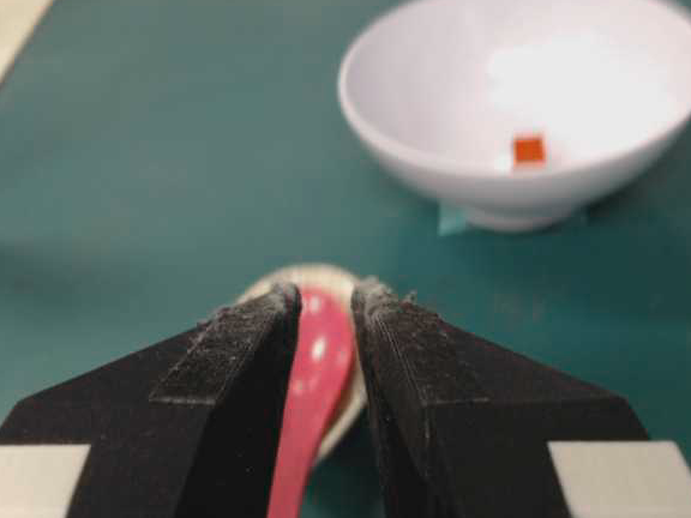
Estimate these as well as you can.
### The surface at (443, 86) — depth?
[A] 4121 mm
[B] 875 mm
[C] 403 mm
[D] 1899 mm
C

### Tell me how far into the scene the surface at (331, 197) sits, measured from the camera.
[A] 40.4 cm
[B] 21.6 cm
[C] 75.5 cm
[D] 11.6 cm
A

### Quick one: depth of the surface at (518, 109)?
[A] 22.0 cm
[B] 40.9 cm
B

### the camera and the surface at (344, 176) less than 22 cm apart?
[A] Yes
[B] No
B

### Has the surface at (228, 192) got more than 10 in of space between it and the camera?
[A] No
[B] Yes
B

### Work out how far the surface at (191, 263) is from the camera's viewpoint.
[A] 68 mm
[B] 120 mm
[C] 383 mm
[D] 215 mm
C

